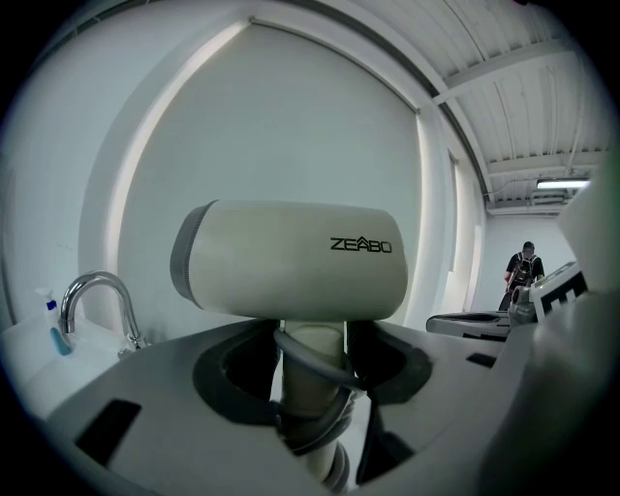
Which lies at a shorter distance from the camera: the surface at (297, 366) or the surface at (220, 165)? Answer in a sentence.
Of the surface at (297, 366) and the surface at (220, 165), the shallower in depth is the surface at (297, 366).
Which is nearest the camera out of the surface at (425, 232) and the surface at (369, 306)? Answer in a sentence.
Checking the surface at (425, 232) against the surface at (369, 306), the one with less depth is the surface at (369, 306).
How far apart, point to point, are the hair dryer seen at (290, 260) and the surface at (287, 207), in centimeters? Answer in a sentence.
Going straight from the hair dryer seen at (290, 260) to the surface at (287, 207) covers 2.8 cm.
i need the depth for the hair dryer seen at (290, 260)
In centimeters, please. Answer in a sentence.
The distance from the camera to the hair dryer seen at (290, 260) is 6.1 cm.
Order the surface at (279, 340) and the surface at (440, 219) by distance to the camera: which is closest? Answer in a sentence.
The nearer to the camera, of the surface at (279, 340) and the surface at (440, 219), is the surface at (279, 340).
